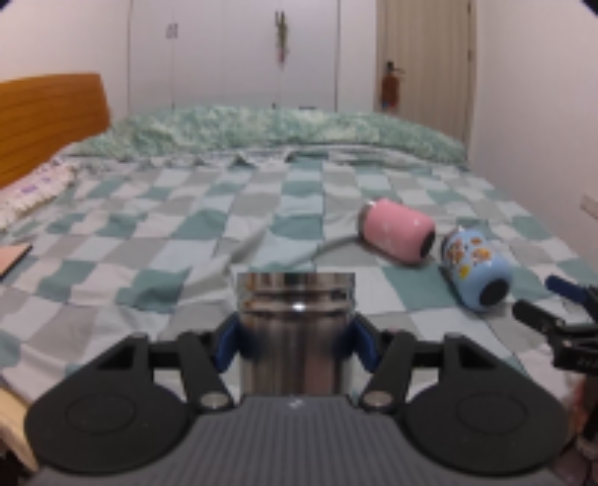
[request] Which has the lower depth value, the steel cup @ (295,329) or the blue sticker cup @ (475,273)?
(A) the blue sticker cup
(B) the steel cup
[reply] B
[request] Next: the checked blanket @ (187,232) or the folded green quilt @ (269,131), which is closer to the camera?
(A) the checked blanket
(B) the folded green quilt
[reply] A
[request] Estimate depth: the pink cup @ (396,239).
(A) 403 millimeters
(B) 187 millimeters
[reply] A
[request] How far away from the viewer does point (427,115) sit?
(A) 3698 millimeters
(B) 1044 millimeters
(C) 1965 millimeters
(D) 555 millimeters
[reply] C
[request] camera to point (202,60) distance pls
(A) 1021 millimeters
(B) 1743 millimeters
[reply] B
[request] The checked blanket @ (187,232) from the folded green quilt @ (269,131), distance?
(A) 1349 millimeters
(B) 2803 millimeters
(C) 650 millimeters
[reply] C
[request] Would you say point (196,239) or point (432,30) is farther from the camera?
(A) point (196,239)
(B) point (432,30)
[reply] B
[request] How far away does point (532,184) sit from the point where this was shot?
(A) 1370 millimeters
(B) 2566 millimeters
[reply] A
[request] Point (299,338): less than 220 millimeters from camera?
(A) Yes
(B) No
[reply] A
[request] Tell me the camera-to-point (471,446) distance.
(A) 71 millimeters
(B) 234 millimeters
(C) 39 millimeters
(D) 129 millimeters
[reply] C
